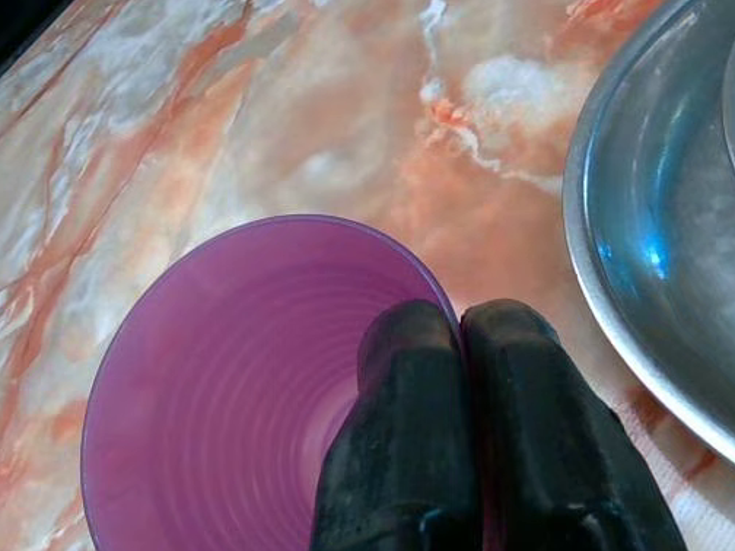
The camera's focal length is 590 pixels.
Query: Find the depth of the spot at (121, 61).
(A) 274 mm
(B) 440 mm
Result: B
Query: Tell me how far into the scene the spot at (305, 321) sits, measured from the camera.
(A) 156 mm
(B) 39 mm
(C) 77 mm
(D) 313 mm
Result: A
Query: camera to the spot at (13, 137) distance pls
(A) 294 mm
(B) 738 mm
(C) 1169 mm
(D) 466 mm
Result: D
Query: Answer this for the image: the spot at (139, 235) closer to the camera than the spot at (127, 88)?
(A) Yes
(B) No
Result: A
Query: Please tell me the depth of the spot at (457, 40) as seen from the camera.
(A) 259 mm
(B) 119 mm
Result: A
